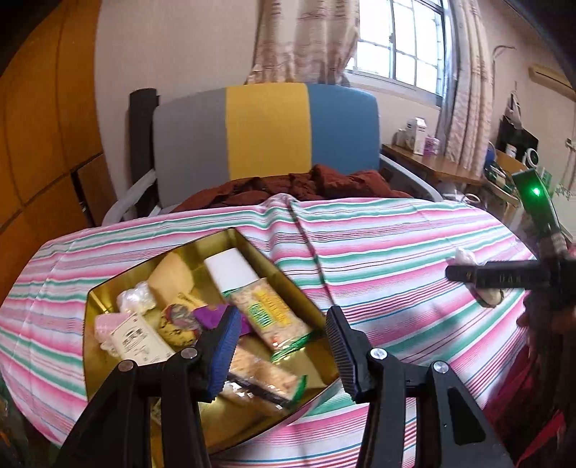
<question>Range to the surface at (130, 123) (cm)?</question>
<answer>~84.1 cm</answer>
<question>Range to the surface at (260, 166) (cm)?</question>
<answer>~95.7 cm</answer>
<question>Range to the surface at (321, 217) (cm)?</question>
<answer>~47.8 cm</answer>
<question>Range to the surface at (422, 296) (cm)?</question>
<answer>~30.2 cm</answer>
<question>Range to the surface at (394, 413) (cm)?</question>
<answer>~4.6 cm</answer>
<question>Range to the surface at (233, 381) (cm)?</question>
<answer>~16.8 cm</answer>
